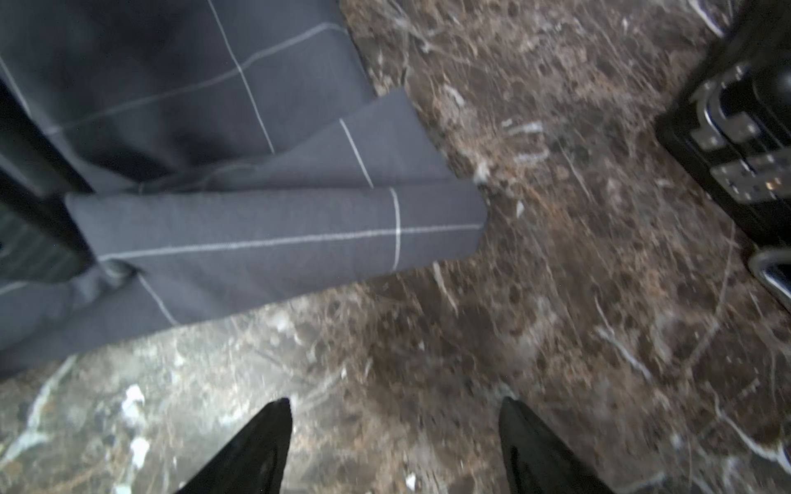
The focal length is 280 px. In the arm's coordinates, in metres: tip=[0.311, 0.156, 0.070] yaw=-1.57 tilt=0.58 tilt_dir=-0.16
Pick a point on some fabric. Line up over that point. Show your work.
Fabric: at (218, 78)
Where the gripper would land: (382, 363)
Offset right in the image ~ -0.088 m
Offset up in the image ~ 0.139 m
Image right, in the arm's axes = (cos(yaw), sin(yaw)) = (cos(-1.57), sin(-1.57)) = (0.001, -1.000)
Image up, in the arm's axes = (-sin(yaw), cos(yaw)) = (1.000, 0.001)
Move = offset right * image right + offset up * image up = -0.088 * (0.001, -1.000) + 0.139 * (1.000, 0.001) = (0.139, 0.088) m
Target = tip + move = (0.311, 0.156) + (0.139, 0.088) = (0.450, 0.244) m
Distance to move = sqrt(0.139**2 + 0.088**2) = 0.165 m
Lined up to begin with (within 0.02 m)? 0.165 >= 0.02, so no
